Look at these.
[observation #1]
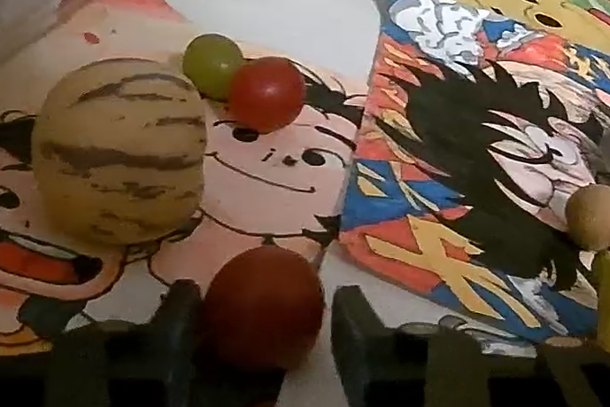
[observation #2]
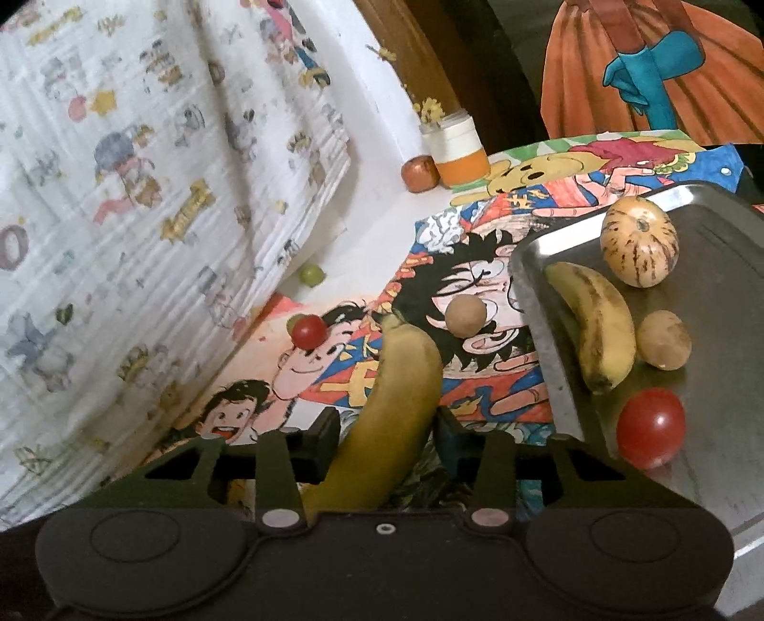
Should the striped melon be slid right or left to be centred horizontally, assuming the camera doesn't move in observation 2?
Left
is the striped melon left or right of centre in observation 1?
Left
